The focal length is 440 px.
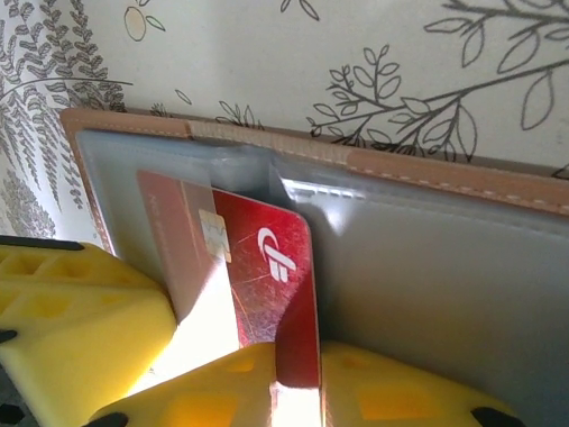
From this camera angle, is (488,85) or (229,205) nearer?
(488,85)

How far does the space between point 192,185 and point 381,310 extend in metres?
0.05

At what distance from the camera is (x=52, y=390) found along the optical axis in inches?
3.95

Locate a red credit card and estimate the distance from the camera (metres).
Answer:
(267, 273), 0.087 metres

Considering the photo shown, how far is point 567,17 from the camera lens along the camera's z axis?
0.05 metres

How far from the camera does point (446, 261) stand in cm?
6.5

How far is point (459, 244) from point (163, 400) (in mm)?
50

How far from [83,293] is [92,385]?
0.89 inches

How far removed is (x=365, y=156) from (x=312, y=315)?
31 millimetres

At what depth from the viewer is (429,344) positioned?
7.3cm

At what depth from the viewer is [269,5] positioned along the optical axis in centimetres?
7.4

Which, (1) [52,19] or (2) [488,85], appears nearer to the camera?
(2) [488,85]

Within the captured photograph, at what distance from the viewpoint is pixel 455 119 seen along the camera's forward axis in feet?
0.20

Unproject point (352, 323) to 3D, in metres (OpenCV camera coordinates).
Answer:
(0.013, 0.021, 0.083)

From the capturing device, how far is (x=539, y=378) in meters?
0.06

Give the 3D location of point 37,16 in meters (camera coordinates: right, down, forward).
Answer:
(-0.076, -0.061, 0.133)

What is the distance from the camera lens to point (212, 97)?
0.09m

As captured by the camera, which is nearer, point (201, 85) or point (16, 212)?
point (201, 85)
